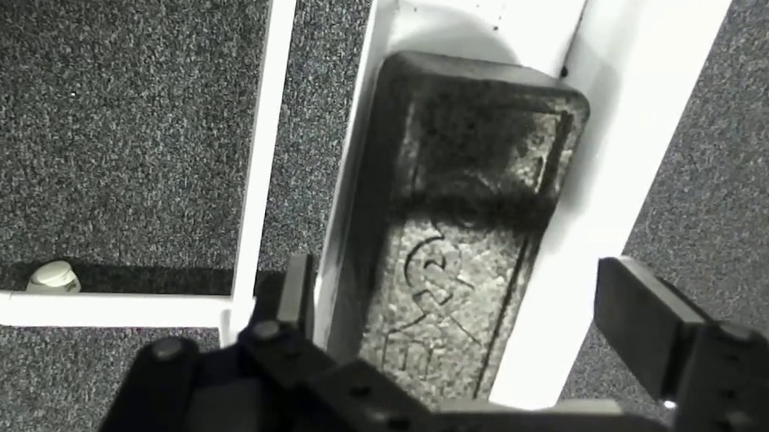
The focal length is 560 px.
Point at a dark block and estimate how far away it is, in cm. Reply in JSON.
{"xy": [477, 122], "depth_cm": 13.8}
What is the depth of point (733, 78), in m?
1.167
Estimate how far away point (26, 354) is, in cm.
102.7
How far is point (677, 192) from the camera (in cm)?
126.2
